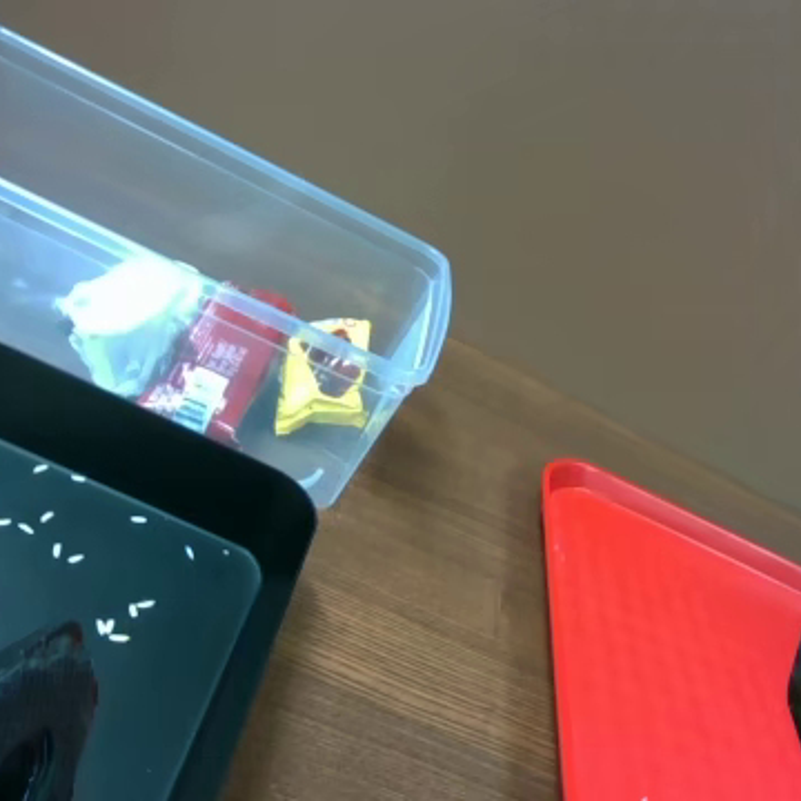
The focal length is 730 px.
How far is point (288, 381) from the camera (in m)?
0.32
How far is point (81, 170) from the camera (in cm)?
44.8
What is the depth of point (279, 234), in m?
0.46
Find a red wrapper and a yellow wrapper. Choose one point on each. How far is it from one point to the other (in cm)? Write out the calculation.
Red wrapper: at (203, 397), depth ≈ 32.9 cm
Yellow wrapper: at (321, 388), depth ≈ 31.7 cm
Offset in the image plane ≈ 5.6 cm
Depth offset = 32.9 - 31.7 = 1.2 cm
Total distance = √(offset in the image plane² + depth offset²) = √(5.6² + 1.2²) = 5.7 cm
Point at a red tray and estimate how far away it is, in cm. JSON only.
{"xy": [681, 608], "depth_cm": 45.2}
